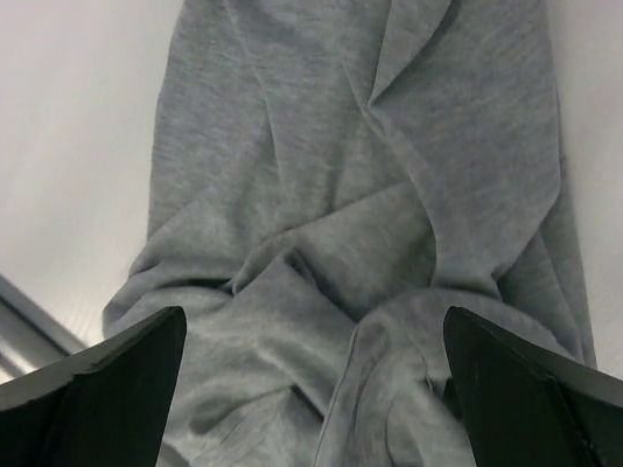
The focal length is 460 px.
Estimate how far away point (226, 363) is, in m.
0.228
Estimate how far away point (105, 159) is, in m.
0.254
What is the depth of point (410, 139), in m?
0.181
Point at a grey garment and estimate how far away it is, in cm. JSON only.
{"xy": [356, 181], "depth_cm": 20.4}
